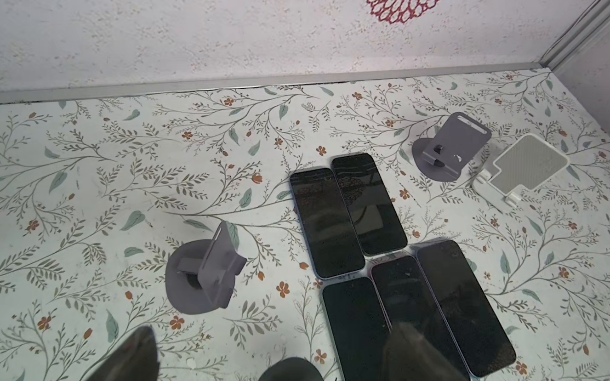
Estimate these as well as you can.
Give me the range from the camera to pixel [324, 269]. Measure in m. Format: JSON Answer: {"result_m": 0.407}
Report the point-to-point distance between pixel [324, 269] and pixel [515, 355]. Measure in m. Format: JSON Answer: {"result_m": 0.250}
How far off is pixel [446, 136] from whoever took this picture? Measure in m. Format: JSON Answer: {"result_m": 0.469}
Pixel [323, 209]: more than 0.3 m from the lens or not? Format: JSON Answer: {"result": true}
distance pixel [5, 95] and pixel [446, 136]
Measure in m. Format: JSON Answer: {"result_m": 0.683}
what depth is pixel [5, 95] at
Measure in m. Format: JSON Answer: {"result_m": 0.437}
